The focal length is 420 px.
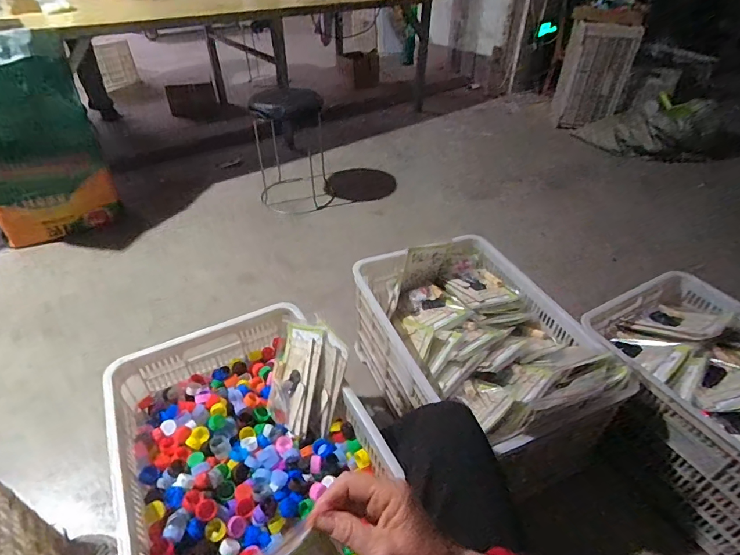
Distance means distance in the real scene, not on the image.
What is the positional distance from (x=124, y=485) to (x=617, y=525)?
1032 mm

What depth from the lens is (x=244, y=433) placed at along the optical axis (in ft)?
2.896

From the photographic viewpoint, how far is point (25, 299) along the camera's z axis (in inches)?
54.94

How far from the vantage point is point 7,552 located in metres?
0.674

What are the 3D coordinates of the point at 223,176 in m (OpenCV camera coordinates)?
(-0.721, -0.498, 2.086)

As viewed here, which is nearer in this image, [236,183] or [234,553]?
[234,553]

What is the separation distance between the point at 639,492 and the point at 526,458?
0.792ft

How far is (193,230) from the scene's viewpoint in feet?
5.870

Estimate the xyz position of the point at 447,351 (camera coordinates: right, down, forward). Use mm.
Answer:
(177, 169, 967)

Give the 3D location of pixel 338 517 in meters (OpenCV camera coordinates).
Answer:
(-0.024, 0.188, 0.332)

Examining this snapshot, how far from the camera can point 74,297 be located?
1406 mm

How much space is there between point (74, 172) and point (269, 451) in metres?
1.434

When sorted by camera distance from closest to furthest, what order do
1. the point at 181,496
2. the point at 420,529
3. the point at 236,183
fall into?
1. the point at 420,529
2. the point at 181,496
3. the point at 236,183

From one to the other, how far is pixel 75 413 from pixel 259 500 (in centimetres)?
65.6

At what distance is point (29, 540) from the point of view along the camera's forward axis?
29.99 inches

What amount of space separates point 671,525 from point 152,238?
1.866m

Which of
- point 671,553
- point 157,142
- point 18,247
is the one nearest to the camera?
point 671,553

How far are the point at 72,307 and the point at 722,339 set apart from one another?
1.790 metres

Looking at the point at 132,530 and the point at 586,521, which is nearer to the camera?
the point at 132,530

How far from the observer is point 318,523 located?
333 millimetres

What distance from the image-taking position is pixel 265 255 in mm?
1688

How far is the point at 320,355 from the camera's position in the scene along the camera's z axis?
860mm

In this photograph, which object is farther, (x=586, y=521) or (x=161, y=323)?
(x=161, y=323)
